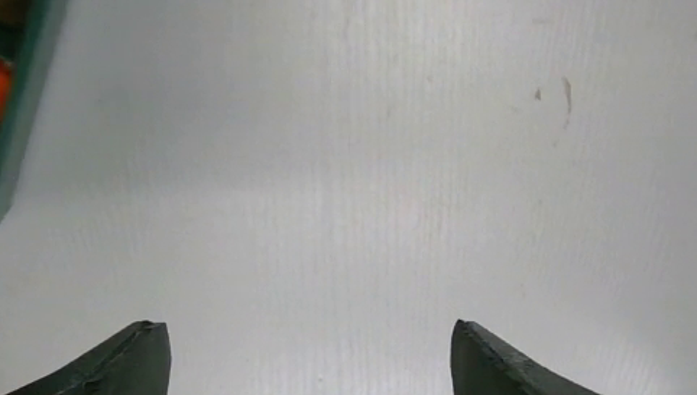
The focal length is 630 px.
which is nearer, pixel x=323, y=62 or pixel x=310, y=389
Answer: pixel x=323, y=62
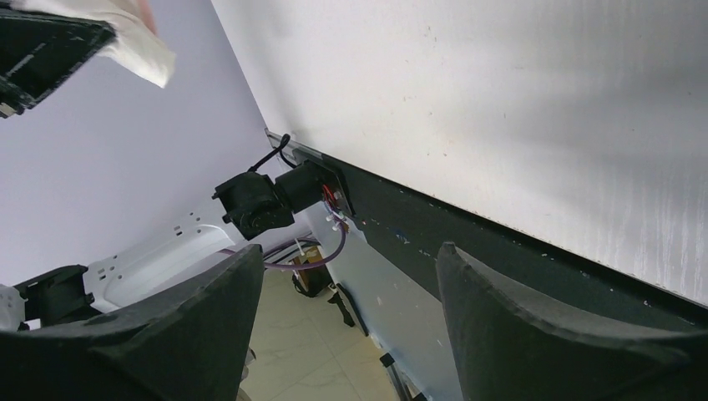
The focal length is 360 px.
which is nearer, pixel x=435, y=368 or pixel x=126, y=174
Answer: pixel x=435, y=368
